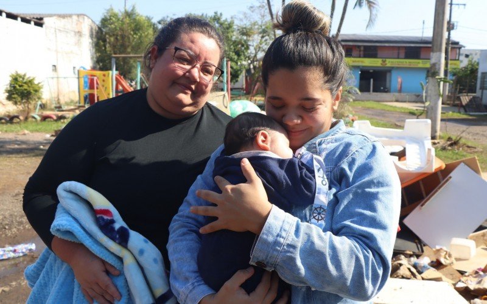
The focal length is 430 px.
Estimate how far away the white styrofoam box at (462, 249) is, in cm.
442.2
